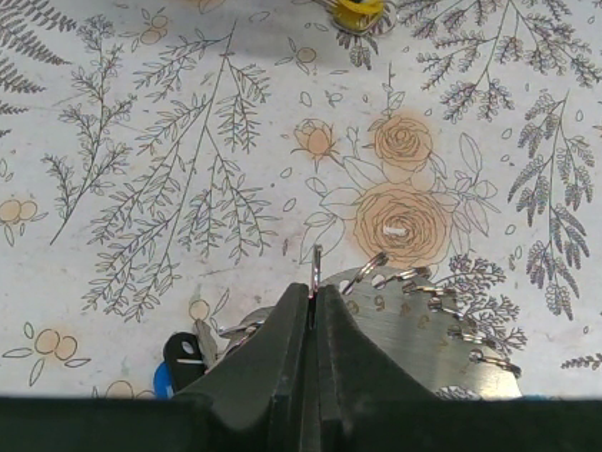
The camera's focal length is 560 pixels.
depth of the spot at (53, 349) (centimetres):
21.4
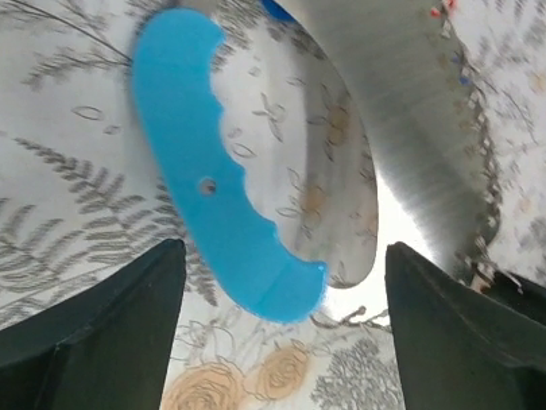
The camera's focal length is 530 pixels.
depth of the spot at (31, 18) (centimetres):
15.3
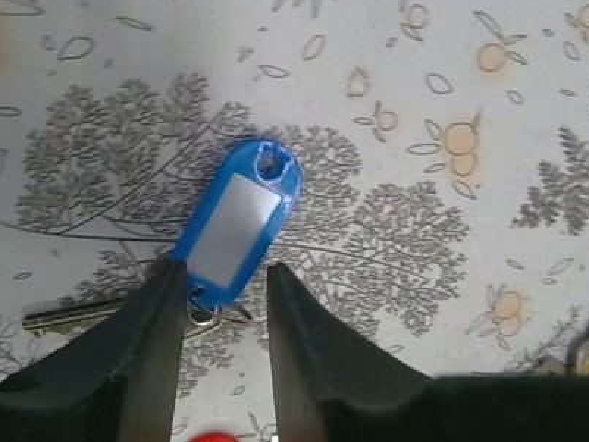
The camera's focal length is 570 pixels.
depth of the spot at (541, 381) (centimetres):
3.7
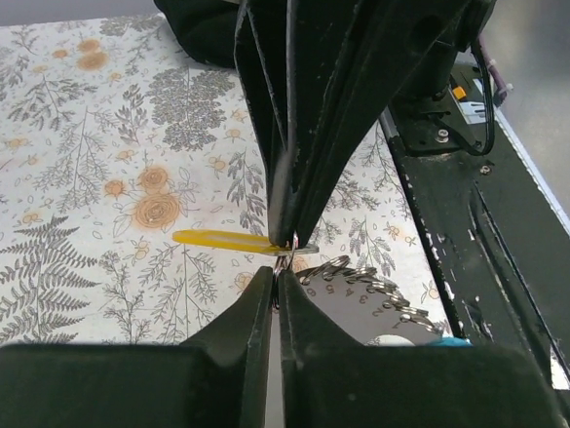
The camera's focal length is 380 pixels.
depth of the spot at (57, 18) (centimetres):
58.8
